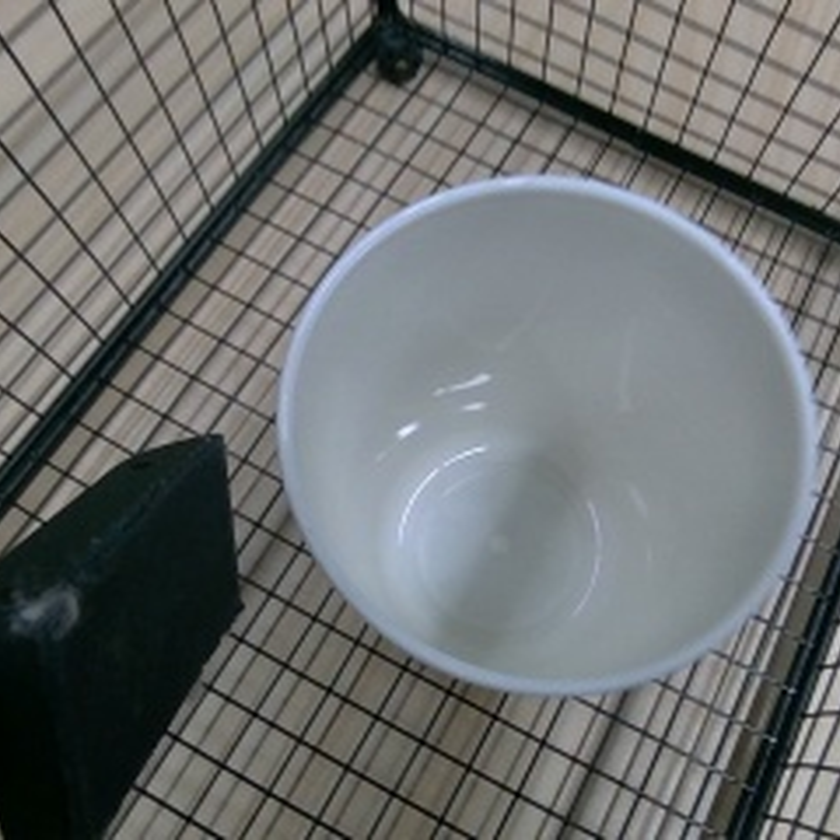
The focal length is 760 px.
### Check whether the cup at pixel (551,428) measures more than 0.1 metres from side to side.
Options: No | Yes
No

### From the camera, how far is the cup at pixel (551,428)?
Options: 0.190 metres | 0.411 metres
0.190 metres

